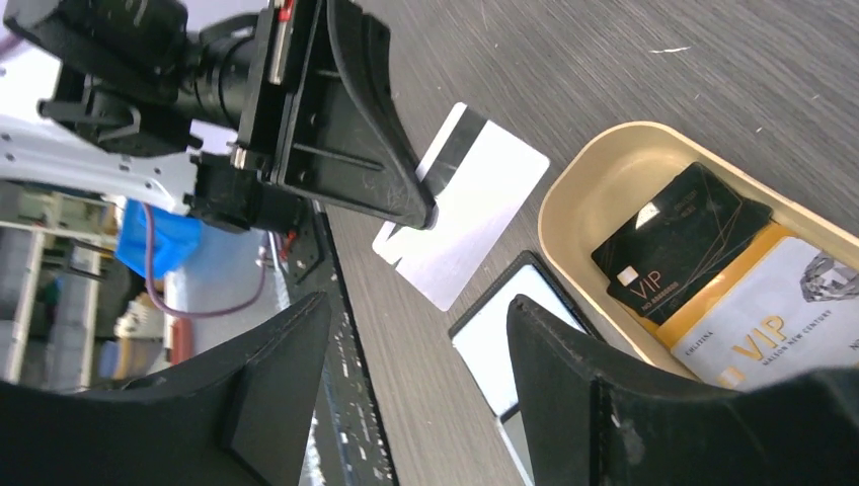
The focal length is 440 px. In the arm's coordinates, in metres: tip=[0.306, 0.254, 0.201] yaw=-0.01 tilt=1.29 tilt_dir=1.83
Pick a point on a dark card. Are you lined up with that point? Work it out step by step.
Dark card: pixel (693, 228)
Spot straight below the gripper: (614, 340)
Gap right in the picture: about 0.058 m
Gap up in the picture: about 0.060 m
Picture right, in the arm's axes = (cos(yaw), sin(yaw)) = (cos(-0.01), sin(-0.01)) = (1.000, -0.010)
Picture up, in the arm's axes = (-sin(yaw), cos(yaw)) = (0.010, 1.000)
Move = gap right * picture right + gap up * picture up = 0.058 * (1.000, -0.010) + 0.060 * (0.010, 1.000) = (0.059, 0.059) m
New position = tip + move = (0.306, 0.254) + (0.059, 0.059) = (0.365, 0.313) m
Length of the move = sqrt(0.059^2 + 0.059^2) = 0.083 m
Lined up (within 0.02 m)? 0.083 >= 0.02, so no
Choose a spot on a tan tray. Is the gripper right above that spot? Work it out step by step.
Tan tray: pixel (630, 161)
Spot straight below the gripper: (614, 340)
Gap right in the picture: about 0.030 m
Gap up in the picture: about 0.113 m
Picture right, in the arm's axes = (cos(yaw), sin(yaw)) = (cos(-0.01), sin(-0.01)) = (1.000, -0.010)
Picture up, in the arm's axes = (-sin(yaw), cos(yaw)) = (0.010, 1.000)
Move = gap right * picture right + gap up * picture up = 0.030 * (1.000, -0.010) + 0.113 * (0.010, 1.000) = (0.031, 0.113) m
New position = tip + move = (0.306, 0.254) + (0.031, 0.113) = (0.337, 0.367) m
Length of the move = sqrt(0.031^2 + 0.113^2) = 0.117 m
Lined up (within 0.02 m)? 0.117 >= 0.02, so no
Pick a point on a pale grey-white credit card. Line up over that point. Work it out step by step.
Pale grey-white credit card: pixel (481, 169)
Spot straight below the gripper: (614, 340)
Gap right in the picture: about 0.002 m
Gap up in the picture: about 0.065 m
Picture right, in the arm's axes = (cos(yaw), sin(yaw)) = (cos(-0.01), sin(-0.01)) = (1.000, -0.010)
Picture up, in the arm's axes = (-sin(yaw), cos(yaw)) = (0.010, 1.000)
Move = gap right * picture right + gap up * picture up = 0.002 * (1.000, -0.010) + 0.065 * (0.010, 1.000) = (0.003, 0.065) m
New position = tip + move = (0.306, 0.254) + (0.003, 0.065) = (0.309, 0.319) m
Length of the move = sqrt(0.003^2 + 0.065^2) = 0.065 m
Already lined up (within 0.02 m)? 0.065 >= 0.02, so no
